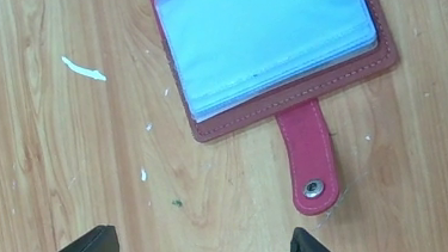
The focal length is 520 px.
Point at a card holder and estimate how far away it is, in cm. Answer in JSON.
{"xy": [270, 19], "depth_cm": 23.8}
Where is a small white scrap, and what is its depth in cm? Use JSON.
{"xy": [77, 68], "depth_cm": 29.5}
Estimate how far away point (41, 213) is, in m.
0.311
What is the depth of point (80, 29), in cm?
29.3
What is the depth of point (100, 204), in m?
0.293
